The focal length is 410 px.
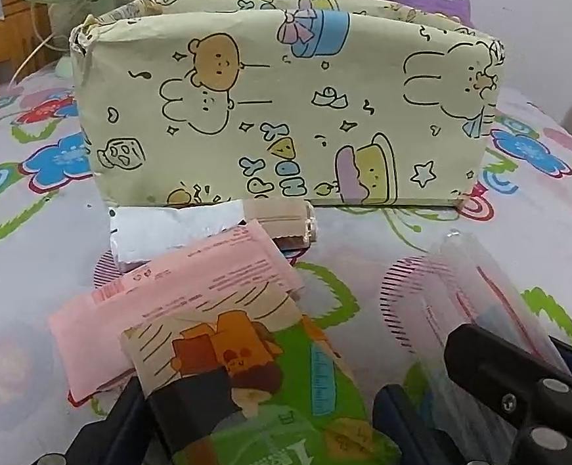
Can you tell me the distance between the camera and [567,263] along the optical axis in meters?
0.184

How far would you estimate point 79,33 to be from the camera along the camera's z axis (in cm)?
13.1

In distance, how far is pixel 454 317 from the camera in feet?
0.411

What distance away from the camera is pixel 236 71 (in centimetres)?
15.2

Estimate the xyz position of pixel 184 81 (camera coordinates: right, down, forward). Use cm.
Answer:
(-3.9, -6.2, 15.1)

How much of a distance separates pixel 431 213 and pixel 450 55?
0.087 m

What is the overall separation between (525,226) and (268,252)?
158 millimetres

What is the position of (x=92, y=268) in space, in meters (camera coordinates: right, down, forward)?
(-0.086, 0.014, 0.165)

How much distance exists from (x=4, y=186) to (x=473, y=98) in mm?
283

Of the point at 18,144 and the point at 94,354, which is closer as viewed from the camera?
the point at 94,354

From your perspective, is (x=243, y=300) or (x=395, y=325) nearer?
(x=243, y=300)

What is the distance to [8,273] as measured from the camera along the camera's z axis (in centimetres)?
16.0

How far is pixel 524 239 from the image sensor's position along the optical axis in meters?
0.198

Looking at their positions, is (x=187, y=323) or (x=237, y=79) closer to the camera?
(x=187, y=323)

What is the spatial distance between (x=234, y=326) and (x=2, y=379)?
0.093 metres

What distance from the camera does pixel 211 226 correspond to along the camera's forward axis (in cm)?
16.8

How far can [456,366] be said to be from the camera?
4.24 inches
